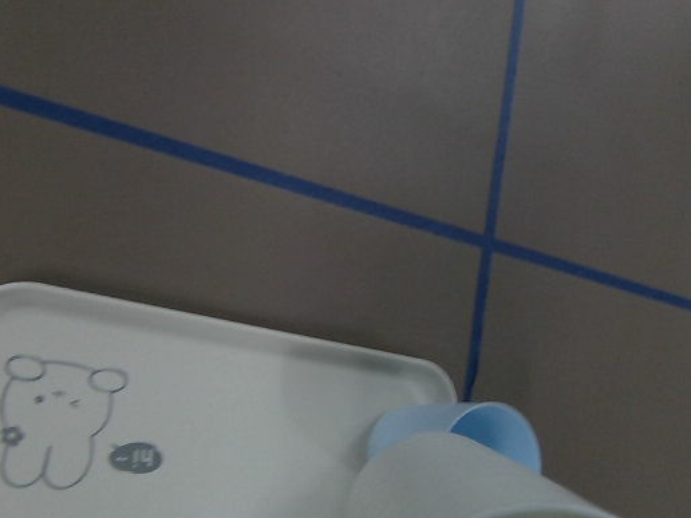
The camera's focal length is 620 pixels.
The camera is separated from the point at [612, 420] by 513 mm.
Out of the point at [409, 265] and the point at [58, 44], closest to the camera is the point at [58, 44].
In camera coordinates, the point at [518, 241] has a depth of 481 mm.
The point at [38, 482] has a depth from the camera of 299 mm.
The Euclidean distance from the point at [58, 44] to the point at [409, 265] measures 251 mm.
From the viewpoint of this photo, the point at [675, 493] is 543 mm away.
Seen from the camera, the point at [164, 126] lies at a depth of 355 mm.
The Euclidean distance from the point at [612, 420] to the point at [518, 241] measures 171 mm.
